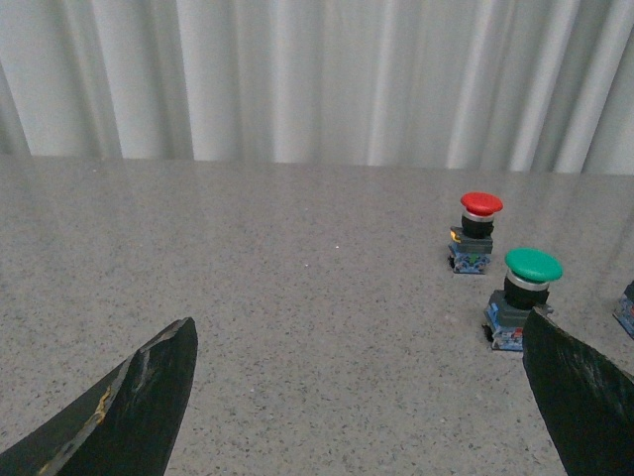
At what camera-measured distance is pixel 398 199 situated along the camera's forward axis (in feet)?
1.834

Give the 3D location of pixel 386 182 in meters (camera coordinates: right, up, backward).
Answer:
(0.109, 0.094, -0.616)

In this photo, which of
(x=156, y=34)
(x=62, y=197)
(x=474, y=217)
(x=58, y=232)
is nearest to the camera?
(x=474, y=217)

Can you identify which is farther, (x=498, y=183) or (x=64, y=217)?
(x=498, y=183)

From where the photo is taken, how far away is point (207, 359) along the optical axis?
11.34 inches

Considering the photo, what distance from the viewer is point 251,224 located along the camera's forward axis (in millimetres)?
478

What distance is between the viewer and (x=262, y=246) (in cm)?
43.3

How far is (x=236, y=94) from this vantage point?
0.659 m

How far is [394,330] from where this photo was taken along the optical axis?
1.050 feet

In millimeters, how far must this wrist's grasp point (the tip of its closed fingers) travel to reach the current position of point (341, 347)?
209

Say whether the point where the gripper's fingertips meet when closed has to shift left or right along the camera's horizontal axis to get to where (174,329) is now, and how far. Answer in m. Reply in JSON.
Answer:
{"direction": "left", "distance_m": 0.040}

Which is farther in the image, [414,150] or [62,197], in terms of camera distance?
[414,150]

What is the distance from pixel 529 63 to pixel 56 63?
0.763m

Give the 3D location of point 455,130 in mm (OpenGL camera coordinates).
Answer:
(230, 188, -653)

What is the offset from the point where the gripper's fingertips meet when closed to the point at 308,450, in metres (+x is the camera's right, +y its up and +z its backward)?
(-0.014, -0.099, -0.127)

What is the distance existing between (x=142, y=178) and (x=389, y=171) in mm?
399

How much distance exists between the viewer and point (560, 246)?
17.76 inches

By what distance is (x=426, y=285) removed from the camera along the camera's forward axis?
0.377 meters

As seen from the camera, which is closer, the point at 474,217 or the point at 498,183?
the point at 474,217

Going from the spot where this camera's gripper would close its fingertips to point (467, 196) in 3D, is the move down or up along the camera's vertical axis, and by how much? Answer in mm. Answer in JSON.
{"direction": "up", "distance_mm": 66}

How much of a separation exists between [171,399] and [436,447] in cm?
20.0

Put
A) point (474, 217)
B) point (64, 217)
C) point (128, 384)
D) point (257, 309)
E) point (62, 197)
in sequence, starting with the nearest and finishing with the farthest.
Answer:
point (128, 384) < point (257, 309) < point (474, 217) < point (64, 217) < point (62, 197)

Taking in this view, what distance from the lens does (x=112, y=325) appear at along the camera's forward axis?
316 mm

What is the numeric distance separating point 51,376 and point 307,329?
0.184m

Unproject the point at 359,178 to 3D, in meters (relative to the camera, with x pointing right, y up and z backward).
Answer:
(0.068, 0.103, -0.631)

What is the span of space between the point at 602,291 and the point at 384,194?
288mm

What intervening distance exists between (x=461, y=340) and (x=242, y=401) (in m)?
0.174
